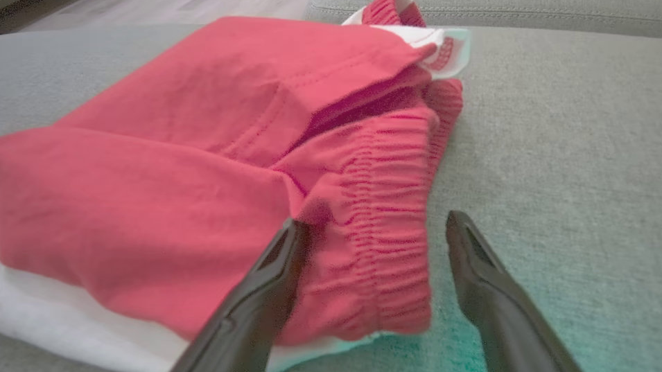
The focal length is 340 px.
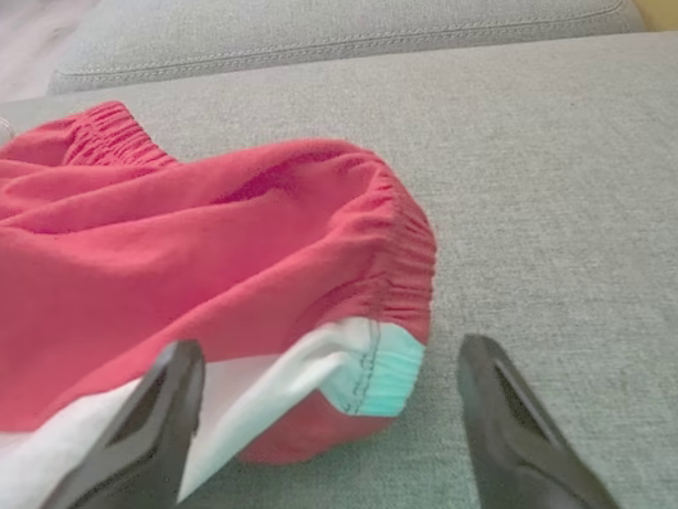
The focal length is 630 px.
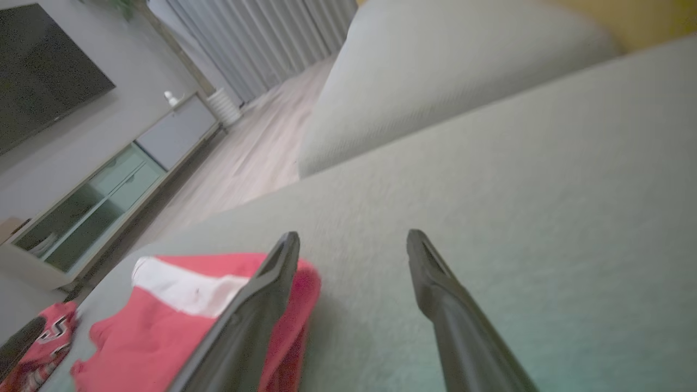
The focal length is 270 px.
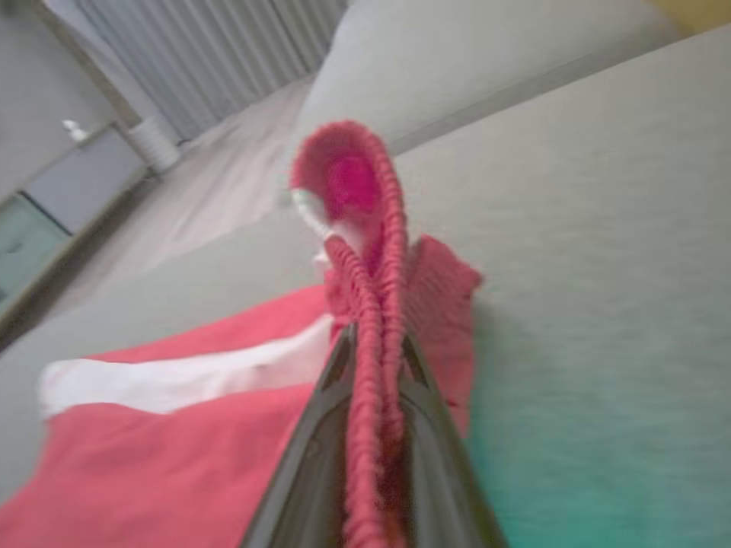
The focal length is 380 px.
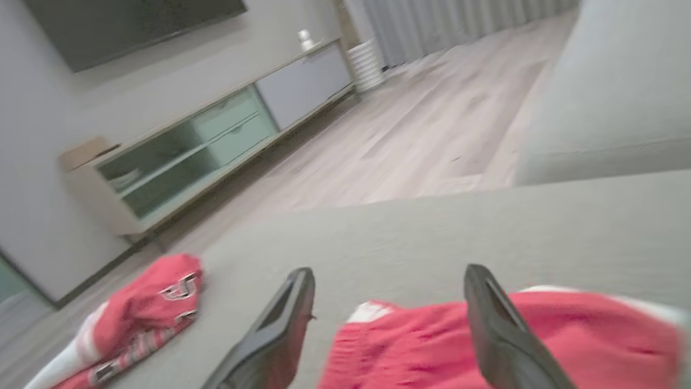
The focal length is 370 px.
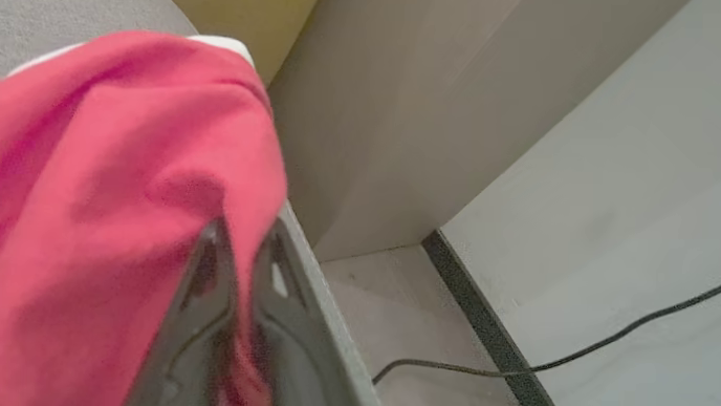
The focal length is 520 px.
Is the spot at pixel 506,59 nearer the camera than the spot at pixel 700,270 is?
Yes.
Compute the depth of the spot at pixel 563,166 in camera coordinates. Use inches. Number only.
28.5
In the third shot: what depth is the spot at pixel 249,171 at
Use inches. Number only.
66.4
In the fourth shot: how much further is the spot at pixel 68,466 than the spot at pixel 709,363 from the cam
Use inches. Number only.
2.3
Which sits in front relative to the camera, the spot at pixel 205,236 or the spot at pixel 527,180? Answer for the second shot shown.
spot at pixel 205,236
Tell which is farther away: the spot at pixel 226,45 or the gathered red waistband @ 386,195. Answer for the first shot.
spot at pixel 226,45
